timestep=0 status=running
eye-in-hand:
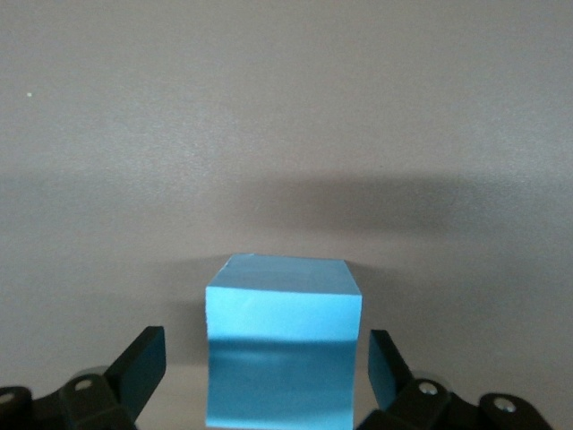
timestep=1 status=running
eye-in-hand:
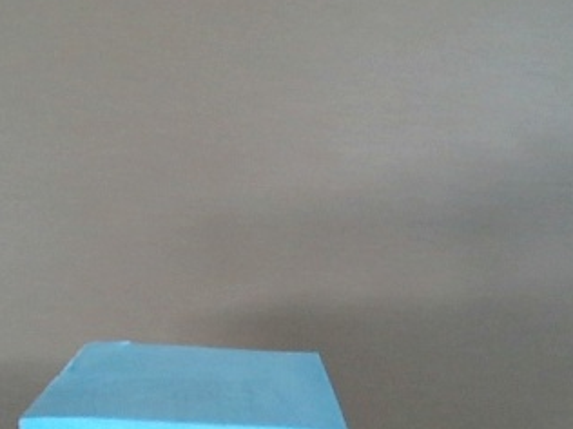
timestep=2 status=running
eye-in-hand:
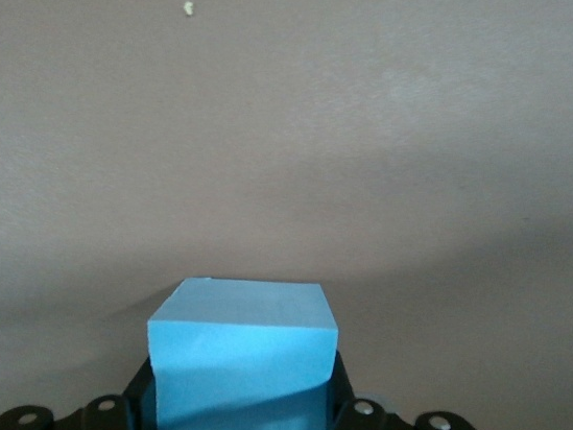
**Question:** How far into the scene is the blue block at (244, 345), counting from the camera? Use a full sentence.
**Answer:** In camera coordinates, the blue block at (244, 345) has a depth of 12.9cm.

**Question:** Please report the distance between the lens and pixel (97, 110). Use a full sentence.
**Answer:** The range from the camera to pixel (97, 110) is 16.5cm.

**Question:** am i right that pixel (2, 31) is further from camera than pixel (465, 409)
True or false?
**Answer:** false

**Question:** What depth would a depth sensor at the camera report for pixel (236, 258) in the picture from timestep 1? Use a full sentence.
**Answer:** Pixel (236, 258) in the picture from timestep 1 has a depth from the camera of 27.3cm.

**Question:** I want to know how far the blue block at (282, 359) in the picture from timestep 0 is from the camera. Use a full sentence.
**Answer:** The scene depth at the blue block at (282, 359) in the picture from timestep 0 is 13.1cm.

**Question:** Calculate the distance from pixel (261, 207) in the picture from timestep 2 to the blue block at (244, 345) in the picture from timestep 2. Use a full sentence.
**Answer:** Going straight from pixel (261, 207) in the picture from timestep 2 to the blue block at (244, 345) in the picture from timestep 2 covers 6.6cm.

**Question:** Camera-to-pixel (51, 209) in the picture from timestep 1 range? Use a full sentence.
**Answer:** Pixel (51, 209) in the picture from timestep 1 appears at a camera distance of 26.1cm.

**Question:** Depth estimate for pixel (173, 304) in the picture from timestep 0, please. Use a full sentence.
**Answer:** The distance between the lens and pixel (173, 304) in the picture from timestep 0 is 19.3cm.

